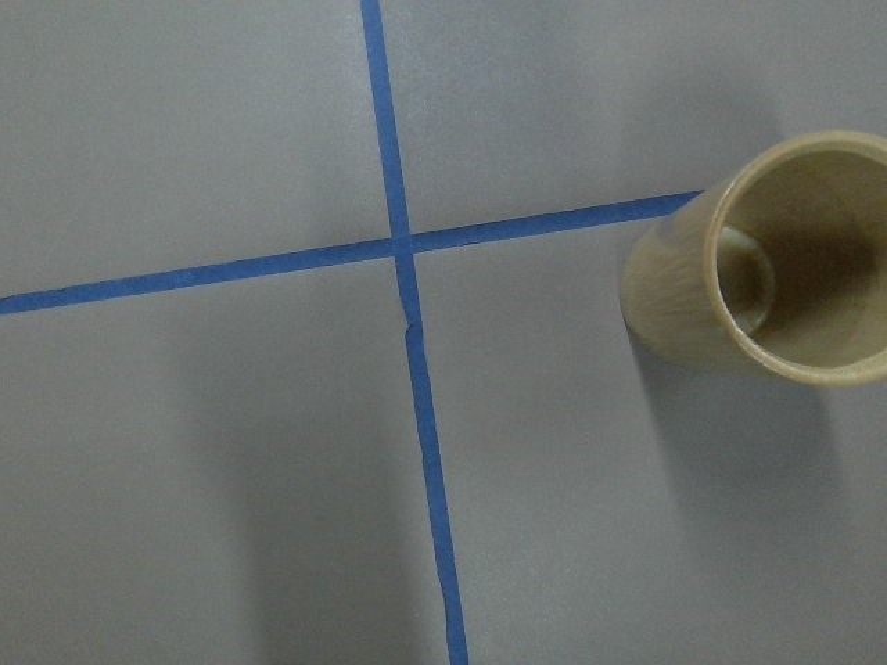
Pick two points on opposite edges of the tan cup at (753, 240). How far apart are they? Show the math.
Real size ≈ 6.9 cm
Edges: (753, 160), (753, 371)
Size in pixels = 371 - 160 = 211 px
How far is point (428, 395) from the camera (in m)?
0.340
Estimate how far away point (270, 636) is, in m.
0.344
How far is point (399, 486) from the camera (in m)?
0.341
